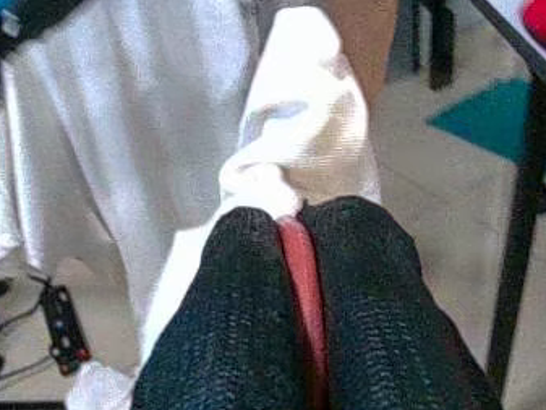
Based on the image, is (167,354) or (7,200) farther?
(7,200)

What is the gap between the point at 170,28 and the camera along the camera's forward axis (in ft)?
2.223

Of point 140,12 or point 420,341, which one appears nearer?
point 420,341

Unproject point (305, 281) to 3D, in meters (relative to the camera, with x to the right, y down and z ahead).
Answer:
(0.004, 0.009, 0.079)

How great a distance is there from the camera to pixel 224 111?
0.726 metres

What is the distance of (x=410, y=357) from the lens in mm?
63

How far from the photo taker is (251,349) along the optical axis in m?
0.063

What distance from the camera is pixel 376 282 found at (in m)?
0.073

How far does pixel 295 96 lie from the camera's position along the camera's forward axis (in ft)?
0.512

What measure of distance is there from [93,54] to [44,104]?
70mm

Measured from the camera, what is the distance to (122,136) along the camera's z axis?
66.9 centimetres

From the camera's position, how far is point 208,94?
0.715 metres

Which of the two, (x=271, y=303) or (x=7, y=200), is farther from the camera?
(x=7, y=200)

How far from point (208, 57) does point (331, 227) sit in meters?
0.639

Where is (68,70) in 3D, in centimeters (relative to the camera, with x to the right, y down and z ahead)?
(-20.2, -13.3, 62.4)

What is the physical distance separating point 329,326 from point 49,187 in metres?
0.597

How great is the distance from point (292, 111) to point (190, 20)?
1.848 ft

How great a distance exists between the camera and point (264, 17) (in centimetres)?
18.2

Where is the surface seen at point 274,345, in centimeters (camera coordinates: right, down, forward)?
(0.0, 1.4, 6.4)

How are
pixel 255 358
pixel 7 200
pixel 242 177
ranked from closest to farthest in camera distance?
pixel 255 358
pixel 242 177
pixel 7 200

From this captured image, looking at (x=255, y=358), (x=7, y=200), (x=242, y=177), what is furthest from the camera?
(x=7, y=200)
